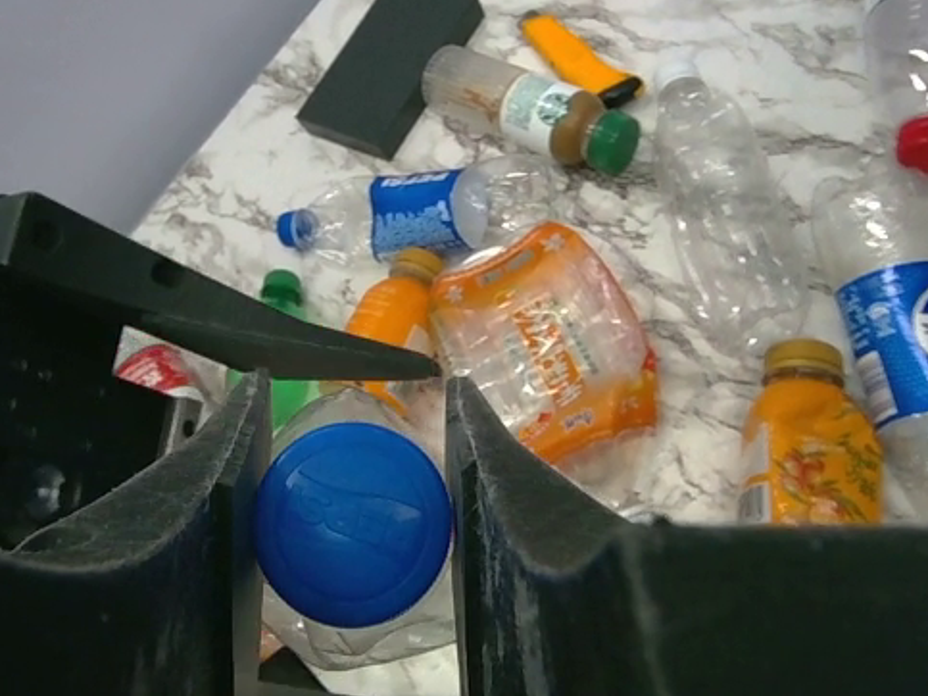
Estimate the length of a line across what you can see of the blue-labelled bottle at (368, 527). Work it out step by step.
Real size ≈ 2.8 cm
Edges: (256, 529), (452, 526)
Size in pixels = √((452 − 256)² + (529 − 526)²) = 196 px
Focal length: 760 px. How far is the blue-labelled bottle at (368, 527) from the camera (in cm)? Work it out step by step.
Distance = focal length × real size ÷ size in pixels = 760 × 2.8 ÷ 196 = 10.9 cm
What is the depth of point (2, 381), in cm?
18.8
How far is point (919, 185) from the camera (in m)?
0.40
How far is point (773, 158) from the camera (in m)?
0.49
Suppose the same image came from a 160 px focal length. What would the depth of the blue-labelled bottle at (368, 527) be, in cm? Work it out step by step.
Distance = focal length × real size ÷ size in pixels = 160 × 2.8 ÷ 196 = 2.3 cm
